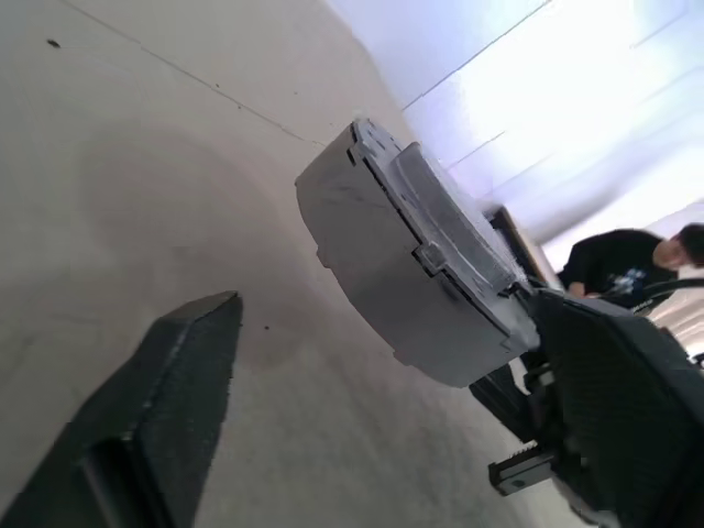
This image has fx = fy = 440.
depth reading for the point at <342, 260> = 10.9 cm.
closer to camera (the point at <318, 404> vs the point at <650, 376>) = The point at <650, 376>.
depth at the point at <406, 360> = 11.2 cm.
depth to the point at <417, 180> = 12.1 cm.
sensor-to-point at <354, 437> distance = 19.8 cm.
